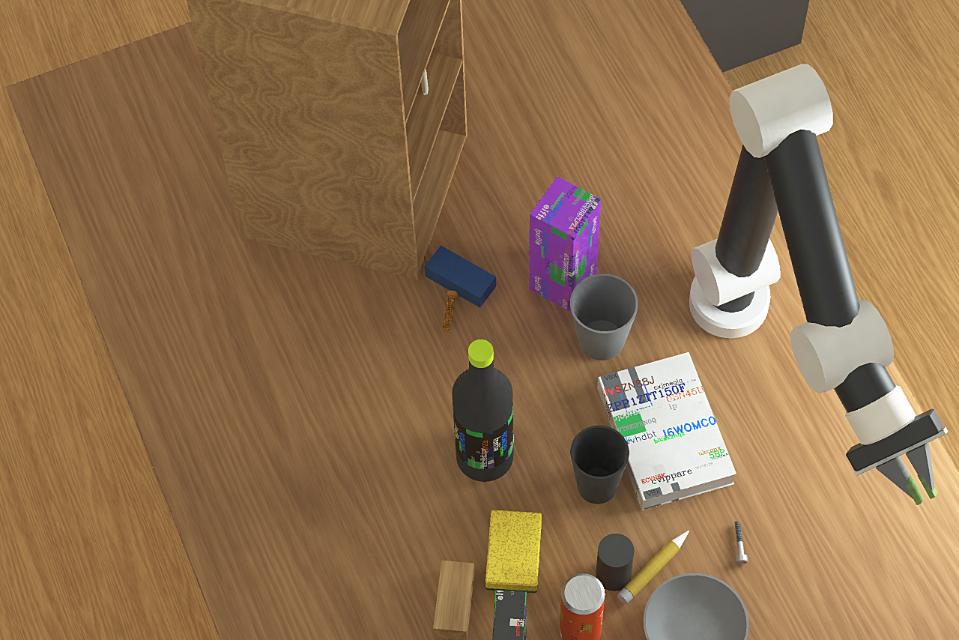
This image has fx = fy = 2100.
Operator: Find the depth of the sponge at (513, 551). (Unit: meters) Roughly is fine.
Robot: 2.7 m.
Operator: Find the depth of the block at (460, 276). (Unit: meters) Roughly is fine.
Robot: 2.9 m.
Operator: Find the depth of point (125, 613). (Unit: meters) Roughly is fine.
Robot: 3.4 m.
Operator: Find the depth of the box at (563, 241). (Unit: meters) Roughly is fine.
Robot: 2.7 m.
